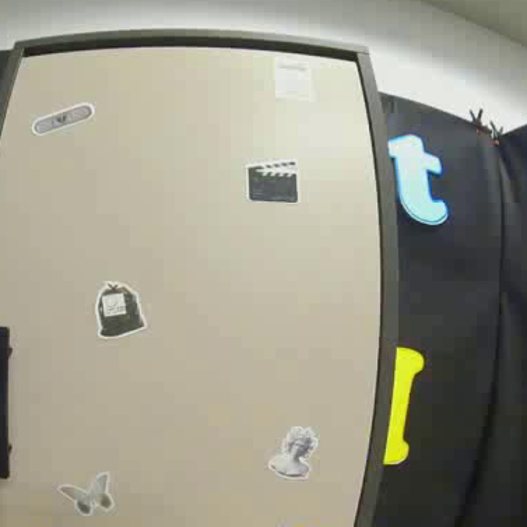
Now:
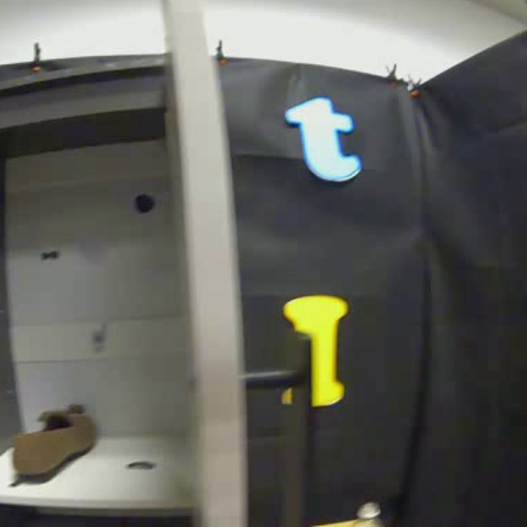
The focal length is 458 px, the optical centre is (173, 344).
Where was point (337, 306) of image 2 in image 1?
[415, 360]
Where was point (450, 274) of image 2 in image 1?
[524, 333]
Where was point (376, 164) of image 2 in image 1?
[460, 211]
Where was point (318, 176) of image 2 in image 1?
[410, 217]
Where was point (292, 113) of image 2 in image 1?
[390, 146]
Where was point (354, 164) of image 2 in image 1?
[442, 209]
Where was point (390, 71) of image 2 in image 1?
[475, 117]
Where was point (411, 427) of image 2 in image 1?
[462, 491]
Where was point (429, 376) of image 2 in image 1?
[489, 439]
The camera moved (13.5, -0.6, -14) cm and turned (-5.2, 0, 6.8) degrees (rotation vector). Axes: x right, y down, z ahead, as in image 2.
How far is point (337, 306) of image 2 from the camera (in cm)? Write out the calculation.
In image 1: (415, 360)
Lens distortion: too large to triangulate
Depth by eye ~ 109.9 cm
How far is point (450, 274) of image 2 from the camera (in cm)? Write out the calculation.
In image 1: (524, 333)
Lens distortion: too large to triangulate
Depth by eye ~ 102.6 cm
